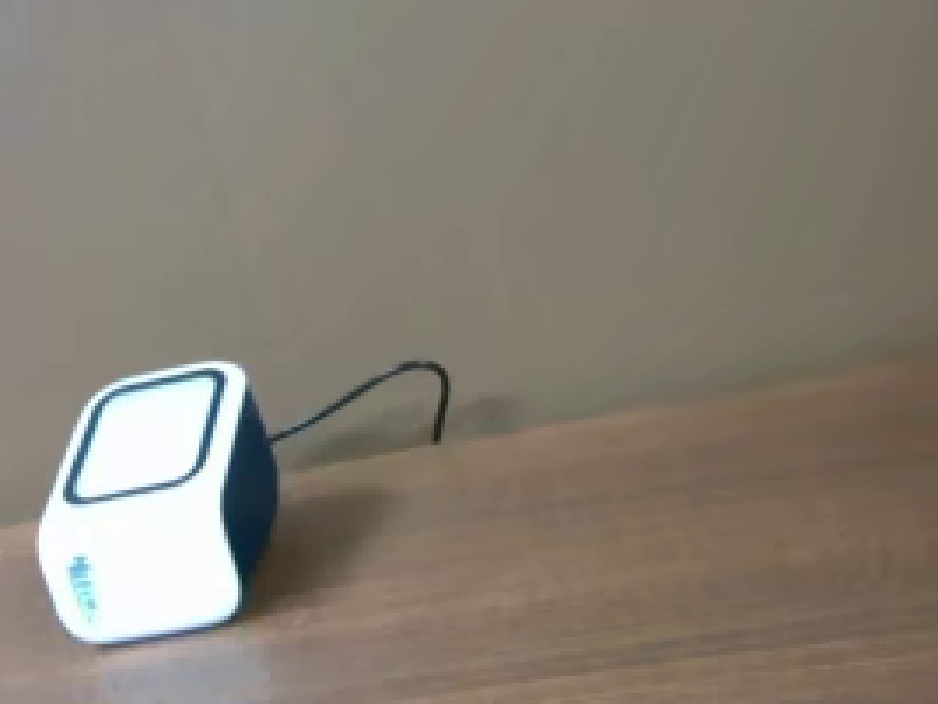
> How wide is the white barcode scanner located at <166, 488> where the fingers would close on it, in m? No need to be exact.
0.11 meters
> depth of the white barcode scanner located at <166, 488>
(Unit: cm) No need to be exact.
51 centimeters
